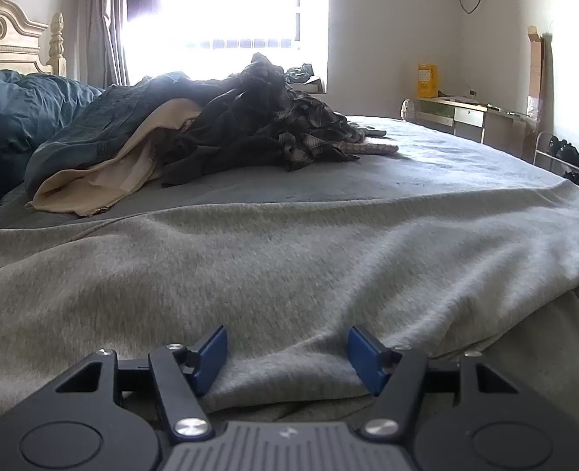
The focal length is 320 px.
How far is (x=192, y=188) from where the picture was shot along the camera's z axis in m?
0.448

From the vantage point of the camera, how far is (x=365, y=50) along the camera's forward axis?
2.118 meters

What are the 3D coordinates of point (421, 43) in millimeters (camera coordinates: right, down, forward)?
(1041, -1541, 2090)

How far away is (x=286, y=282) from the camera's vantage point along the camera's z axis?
19.4cm

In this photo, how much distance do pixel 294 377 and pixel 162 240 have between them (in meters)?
0.148

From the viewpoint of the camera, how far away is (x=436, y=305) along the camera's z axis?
0.174m

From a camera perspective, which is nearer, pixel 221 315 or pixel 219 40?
pixel 221 315

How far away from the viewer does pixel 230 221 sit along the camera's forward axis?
0.884ft

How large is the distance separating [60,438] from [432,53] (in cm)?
283.7

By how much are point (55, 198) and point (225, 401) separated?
457 mm

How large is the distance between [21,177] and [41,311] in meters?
0.634

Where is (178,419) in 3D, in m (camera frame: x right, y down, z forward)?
(-0.025, 0.041, 0.062)

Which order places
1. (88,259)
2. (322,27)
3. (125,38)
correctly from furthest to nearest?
(322,27) > (125,38) > (88,259)

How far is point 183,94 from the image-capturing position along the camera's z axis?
1.840 ft

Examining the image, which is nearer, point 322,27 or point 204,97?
point 204,97

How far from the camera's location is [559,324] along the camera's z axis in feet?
0.524

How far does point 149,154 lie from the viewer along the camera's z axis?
50.0 cm
